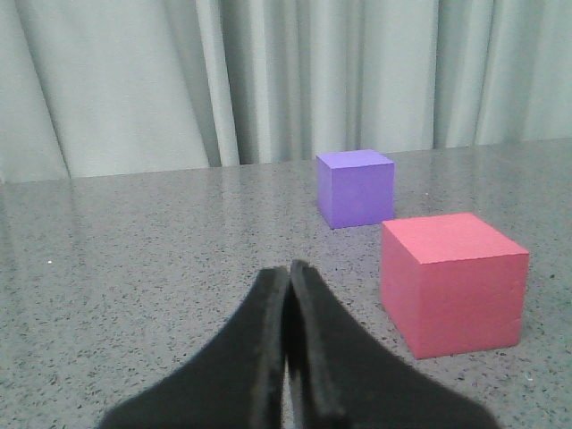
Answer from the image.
Is the camera more than 30 inches away from the point at 90,21? Write 1 for yes and 0 for no.
0
is the camera less than 1 inch away from the point at 421,390
Write 1 for yes and 0 for no.
0
Answer this for the image: the point at 168,64 closer to the camera than the point at 374,363? Write 1 for yes and 0 for no.
0
How far are the point at 488,201 and the point at 374,363 from each other? No need to be exact.
I get 17 inches.
How far is the point at 488,201 from where the picture was taken? No need to be exact.
Roughly 18 inches.
Seen from the camera, which is farther off, the point at 330,330 or the point at 132,312?
Probably the point at 132,312.
What is the distance between the point at 330,330 and the point at 132,312, measured point to point? No need to be exact.
Roughly 10 inches in a straight line.
